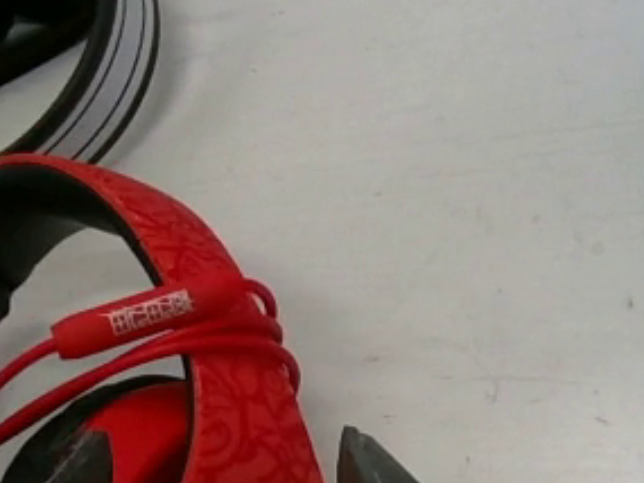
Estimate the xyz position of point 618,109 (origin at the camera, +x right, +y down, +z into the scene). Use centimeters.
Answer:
(9.7, -4.3, 30.7)

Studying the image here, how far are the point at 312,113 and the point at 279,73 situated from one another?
3.4 centimetres

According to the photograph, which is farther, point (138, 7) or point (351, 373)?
point (138, 7)

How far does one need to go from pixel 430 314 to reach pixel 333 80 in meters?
0.124

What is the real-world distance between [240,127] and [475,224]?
4.59 inches

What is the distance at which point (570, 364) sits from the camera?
25.5 cm

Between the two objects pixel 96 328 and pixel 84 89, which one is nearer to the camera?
pixel 96 328

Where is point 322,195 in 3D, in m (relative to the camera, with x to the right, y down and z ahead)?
(0.000, -0.016, 0.329)

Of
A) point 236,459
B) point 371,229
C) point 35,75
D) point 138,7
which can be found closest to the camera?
point 236,459

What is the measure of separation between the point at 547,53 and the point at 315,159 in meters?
0.091

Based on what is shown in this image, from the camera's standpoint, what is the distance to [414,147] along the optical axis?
0.328 m

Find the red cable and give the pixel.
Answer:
(23, 405)

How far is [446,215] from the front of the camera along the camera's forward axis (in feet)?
0.997

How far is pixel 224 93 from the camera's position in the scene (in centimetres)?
38.5

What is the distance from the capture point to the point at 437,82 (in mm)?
344

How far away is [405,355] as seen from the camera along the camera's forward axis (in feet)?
0.903

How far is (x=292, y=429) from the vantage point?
190 mm

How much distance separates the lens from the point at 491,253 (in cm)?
28.8
